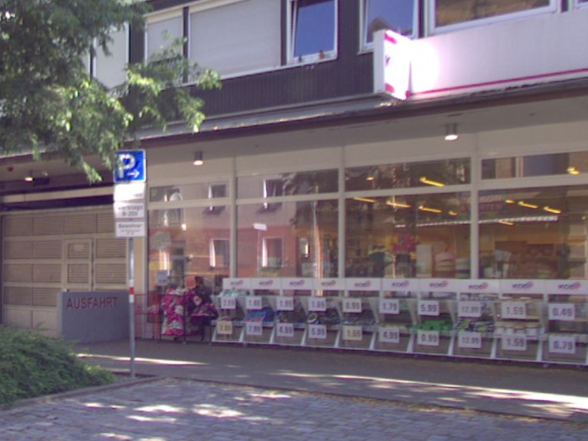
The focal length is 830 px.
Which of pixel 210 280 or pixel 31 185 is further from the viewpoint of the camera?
pixel 31 185

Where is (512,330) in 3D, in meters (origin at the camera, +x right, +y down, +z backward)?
(2.97, 1.52, -12.57)

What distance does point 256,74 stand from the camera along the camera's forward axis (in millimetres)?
15689

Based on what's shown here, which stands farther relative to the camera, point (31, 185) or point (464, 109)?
point (31, 185)

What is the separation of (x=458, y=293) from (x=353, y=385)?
3.94 meters

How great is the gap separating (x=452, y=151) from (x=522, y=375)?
3809 millimetres

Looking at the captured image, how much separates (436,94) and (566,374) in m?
3.97

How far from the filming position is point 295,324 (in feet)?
48.4

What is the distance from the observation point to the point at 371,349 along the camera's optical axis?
13717 millimetres

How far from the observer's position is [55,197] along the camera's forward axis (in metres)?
18.4

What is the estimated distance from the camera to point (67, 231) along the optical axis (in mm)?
21628

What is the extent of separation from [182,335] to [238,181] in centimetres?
300

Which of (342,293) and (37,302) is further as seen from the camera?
(37,302)

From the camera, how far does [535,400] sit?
30.9 ft

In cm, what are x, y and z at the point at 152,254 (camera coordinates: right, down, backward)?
(-286, 65, -1665)

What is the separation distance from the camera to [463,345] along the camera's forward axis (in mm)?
12855

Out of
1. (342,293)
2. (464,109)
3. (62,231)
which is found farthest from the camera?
(62,231)

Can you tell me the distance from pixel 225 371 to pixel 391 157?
195 inches

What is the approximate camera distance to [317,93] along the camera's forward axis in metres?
15.1

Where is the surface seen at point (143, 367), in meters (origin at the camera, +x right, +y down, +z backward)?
(-2.06, 1.98, -11.26)

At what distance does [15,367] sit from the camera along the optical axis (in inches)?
341

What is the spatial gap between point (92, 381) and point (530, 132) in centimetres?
747

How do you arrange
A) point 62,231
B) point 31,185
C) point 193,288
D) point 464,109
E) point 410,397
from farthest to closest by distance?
point 62,231 → point 31,185 → point 193,288 → point 464,109 → point 410,397
